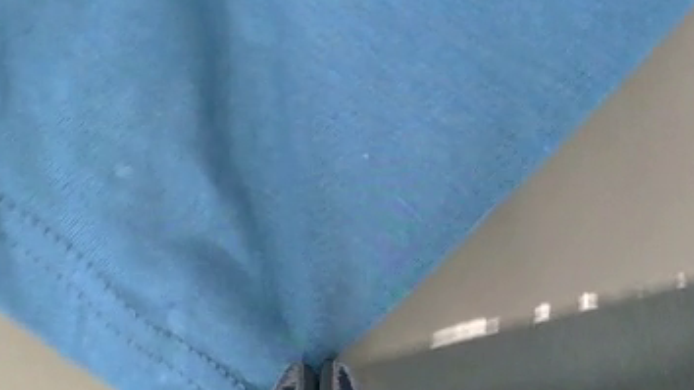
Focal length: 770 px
Query: What is the depth value of the blue cloth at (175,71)?
A: 6 inches
B: 3 inches
C: 11 inches
D: 1 inch
Result: A
Query: what's the side-to-side gap from the fingers to the blue cloth
A: right: 1 inch
B: left: 1 inch
Result: B
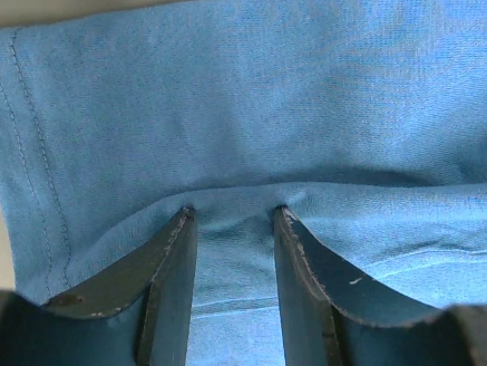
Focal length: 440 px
Query: What is the depth value of the blue cloth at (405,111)?
A: 11 inches
B: 5 inches
Result: B
Query: what's the side-to-side gap from the fingers to the blue cloth
A: left: 2 inches
B: right: 2 inches
Result: B
